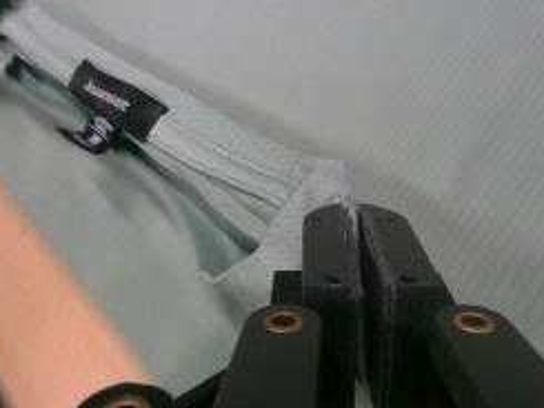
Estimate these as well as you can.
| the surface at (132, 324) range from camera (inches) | 6.5 |
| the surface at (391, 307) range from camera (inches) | 3.0 |
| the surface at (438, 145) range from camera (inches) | 6.1 |
